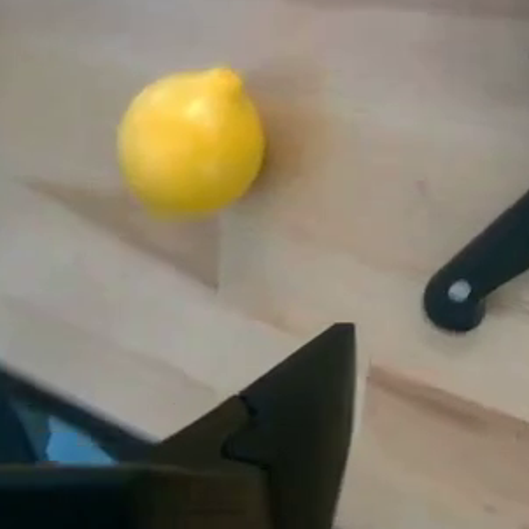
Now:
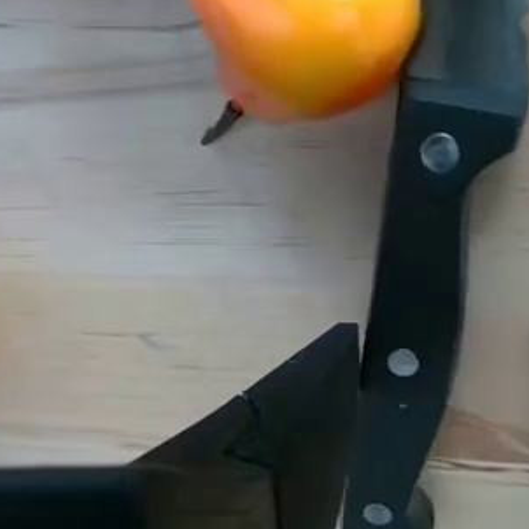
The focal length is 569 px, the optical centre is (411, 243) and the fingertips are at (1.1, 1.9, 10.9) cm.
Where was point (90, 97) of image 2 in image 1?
[477, 13]
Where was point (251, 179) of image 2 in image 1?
out of view
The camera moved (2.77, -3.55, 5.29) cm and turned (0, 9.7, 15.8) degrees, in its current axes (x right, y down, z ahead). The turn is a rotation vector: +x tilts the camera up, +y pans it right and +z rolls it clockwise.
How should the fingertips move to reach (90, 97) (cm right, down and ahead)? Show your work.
Same point in image 1: (477, 13)
Lens distortion: small
With the camera's turn undone = (477, 13) rotated by (0, -9.7, -15.8) degrees = (316, 16)
Shift in x = 316 - 90 = 226 px
Pixels from centre = 316 - 411 = -95 px
Depth = (focal length × move right - pixels from centre × move ahead) / shift = (569 × 2.77 - (-95) × 5.29) / 226 = (1576.13 - (-502.55)) / 226 = 2078.68 / 226 = 9.2 cm
Right of the camera = (x - centre x) × depth / focal length = (90 - 411) × 9.2 / 569 = -5.2 cm
Down from the camera = (y - centre y) × depth / focal length = (97 - 243) × 9.2 / 569 = -2.4 cm
Offset = (right, down, depth) - fingertips = (-5.2, -2.4, 9.2) - (1.1, 1.9, 10.9) = (-6.3, -4.3, -1.7) cm
Between the fingers? no
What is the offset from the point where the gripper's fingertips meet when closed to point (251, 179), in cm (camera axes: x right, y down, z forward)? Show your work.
Same point in image 1: out of view, so can't triangulate
Depth by eye ≈ 10.3 cm
Right of the camera = (x - centre x) × depth / focal length = (251 - 411) × 10.3 / 569 = -2.9 cm
Down from the camera = (y - centre y) × depth / focal length = (179 - 243) × 10.3 / 569 = -1.2 cm
Offset = (right, down, depth) - fingertips = (-2.9, -1.2, 10.3) - (1.1, 1.9, 10.9) = (-4.0, -3.1, -0.6) cm
Between the fingers? no
